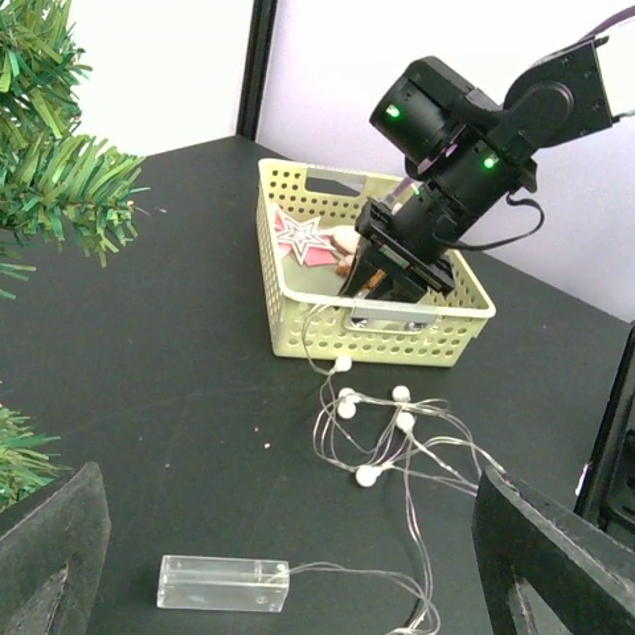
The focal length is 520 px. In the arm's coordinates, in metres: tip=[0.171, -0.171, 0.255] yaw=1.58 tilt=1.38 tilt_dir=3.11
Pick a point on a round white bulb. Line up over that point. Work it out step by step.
Round white bulb: pixel (400, 393)
Going straight down, the gripper lands: below the image
Offset right in the image: about 0.146 m
Offset up in the image: about 0.289 m
Image right, in the arm's axes = (cos(yaw), sin(yaw)) = (cos(1.58), sin(1.58)) = (-0.009, 1.000)
Image up, in the arm's axes = (-sin(yaw), cos(yaw)) = (-1.000, -0.009)
Move = offset right * image right + offset up * image up = 0.146 * (-0.009, 1.000) + 0.289 * (-1.000, -0.009) = (-0.290, 0.143) m
Goal = tip + move = (0.171, -0.171) + (-0.290, 0.143) = (-0.119, -0.028) m
Length of the move = sqrt((-0.290)^2 + 0.143^2) = 0.323 m
Lined up before moving (within 0.02 m)? 0.323 >= 0.02, so no
